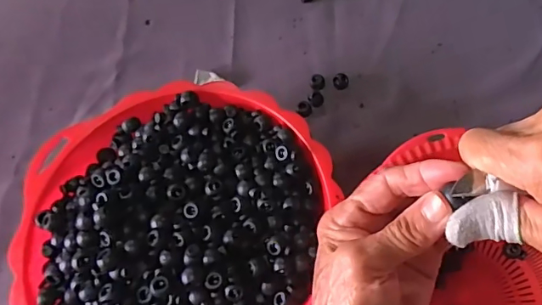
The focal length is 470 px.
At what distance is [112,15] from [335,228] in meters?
0.423

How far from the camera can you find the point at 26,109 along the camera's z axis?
0.538 metres

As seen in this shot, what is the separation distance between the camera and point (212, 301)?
36.3 cm

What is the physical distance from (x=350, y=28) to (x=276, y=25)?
0.267 feet

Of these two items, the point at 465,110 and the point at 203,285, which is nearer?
the point at 203,285

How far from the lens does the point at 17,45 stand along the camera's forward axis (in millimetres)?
576

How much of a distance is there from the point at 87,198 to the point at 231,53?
0.698 ft

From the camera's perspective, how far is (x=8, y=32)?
58.6 cm

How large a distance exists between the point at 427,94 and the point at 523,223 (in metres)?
0.291

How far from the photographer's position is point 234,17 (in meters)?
0.537

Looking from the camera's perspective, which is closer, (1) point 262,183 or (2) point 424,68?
(1) point 262,183

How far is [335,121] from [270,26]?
13.7 centimetres

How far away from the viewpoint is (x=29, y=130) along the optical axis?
530 mm

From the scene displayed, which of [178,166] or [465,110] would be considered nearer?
[178,166]

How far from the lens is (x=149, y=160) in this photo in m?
0.407

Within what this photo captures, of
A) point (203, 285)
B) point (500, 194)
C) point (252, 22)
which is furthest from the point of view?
point (252, 22)

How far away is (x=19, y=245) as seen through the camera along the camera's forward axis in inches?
15.87

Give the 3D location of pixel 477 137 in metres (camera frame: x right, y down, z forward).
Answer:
(0.096, -0.007, 0.207)

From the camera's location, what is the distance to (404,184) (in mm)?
230

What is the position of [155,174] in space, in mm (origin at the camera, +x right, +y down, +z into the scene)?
(-88, 17, 399)

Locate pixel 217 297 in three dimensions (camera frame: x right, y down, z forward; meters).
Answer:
(-0.037, 0.105, 0.364)

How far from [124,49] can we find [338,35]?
0.232 metres

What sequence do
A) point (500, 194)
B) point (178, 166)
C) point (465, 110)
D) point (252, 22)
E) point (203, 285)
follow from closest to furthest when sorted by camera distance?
point (500, 194) → point (203, 285) → point (178, 166) → point (465, 110) → point (252, 22)
